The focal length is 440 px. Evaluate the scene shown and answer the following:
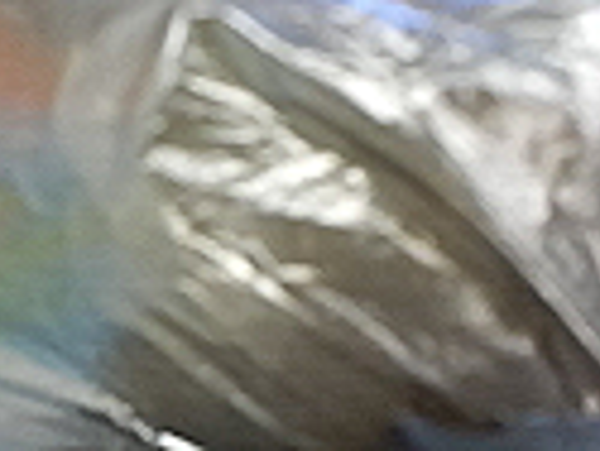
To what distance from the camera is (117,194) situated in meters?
0.220

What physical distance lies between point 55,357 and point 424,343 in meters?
0.202

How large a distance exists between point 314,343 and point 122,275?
0.366 feet

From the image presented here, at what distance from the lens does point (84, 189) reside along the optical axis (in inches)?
8.49

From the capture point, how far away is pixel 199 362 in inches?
9.18

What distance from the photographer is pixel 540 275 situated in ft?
0.852

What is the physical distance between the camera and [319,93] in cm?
23.8

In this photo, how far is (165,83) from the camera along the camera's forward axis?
22.5 centimetres

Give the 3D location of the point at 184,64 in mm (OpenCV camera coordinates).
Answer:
(-61, -85, 226)

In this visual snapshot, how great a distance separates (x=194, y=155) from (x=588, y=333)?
0.242 meters

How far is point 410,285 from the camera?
0.844 ft

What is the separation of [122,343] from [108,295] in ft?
0.088

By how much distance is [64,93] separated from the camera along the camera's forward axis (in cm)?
21.5

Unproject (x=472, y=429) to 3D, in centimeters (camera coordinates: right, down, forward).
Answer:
(9.9, 11.8, 26.1)
